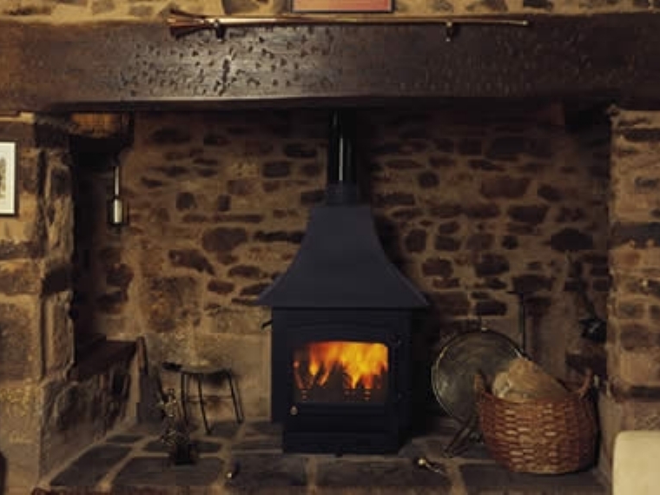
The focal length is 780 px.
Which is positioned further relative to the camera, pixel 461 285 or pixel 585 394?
pixel 461 285

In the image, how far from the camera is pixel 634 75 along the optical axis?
3.17 metres

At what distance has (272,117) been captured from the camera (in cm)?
448

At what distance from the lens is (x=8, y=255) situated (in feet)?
10.9

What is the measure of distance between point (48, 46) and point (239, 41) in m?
0.81

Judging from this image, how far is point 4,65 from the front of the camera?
3.27m

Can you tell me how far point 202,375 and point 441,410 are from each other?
1.37m

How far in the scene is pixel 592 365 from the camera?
3.72 metres

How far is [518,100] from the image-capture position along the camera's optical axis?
3.22m

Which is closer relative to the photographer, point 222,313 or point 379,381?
point 379,381

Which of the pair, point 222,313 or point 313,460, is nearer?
point 313,460

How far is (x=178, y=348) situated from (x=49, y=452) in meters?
1.21

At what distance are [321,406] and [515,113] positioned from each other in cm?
197

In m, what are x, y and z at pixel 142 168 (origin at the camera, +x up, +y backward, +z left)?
(0.45, -4.49, 1.08)

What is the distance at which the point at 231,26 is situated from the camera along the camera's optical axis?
3.17m

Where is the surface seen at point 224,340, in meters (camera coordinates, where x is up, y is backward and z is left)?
(-0.54, -4.48, 0.61)

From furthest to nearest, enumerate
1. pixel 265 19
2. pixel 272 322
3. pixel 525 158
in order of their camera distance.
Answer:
pixel 525 158
pixel 272 322
pixel 265 19

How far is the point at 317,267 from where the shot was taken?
3691mm

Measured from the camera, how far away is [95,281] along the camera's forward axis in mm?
4498

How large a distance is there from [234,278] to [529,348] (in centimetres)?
173

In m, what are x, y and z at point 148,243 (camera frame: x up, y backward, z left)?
(0.02, -4.49, 1.05)

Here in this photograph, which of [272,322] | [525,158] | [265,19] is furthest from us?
[525,158]

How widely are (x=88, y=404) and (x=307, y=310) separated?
1173 mm
